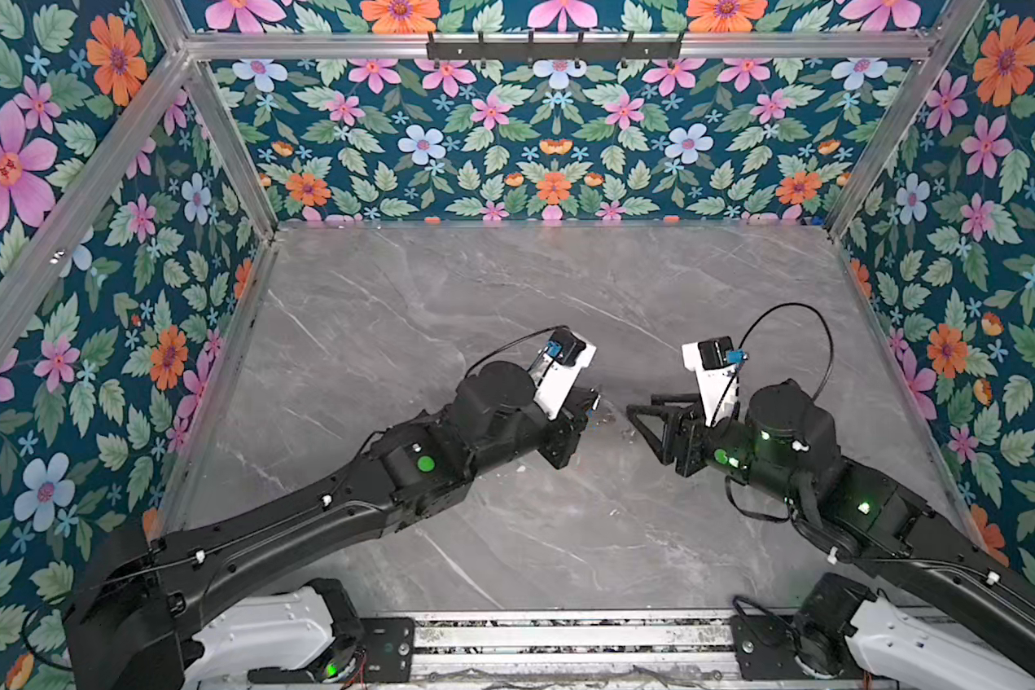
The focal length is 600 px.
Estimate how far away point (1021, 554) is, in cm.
82.4
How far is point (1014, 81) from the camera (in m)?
0.830
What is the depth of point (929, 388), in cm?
100.3
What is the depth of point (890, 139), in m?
1.080
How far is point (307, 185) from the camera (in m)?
1.189
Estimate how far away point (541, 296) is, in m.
1.114
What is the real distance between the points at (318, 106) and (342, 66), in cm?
10.0
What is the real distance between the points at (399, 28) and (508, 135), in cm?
26.9
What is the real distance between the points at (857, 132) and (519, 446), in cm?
90.1
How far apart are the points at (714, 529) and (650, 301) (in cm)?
40.8
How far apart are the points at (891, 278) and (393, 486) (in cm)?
100.3
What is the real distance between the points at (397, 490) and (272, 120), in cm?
80.4
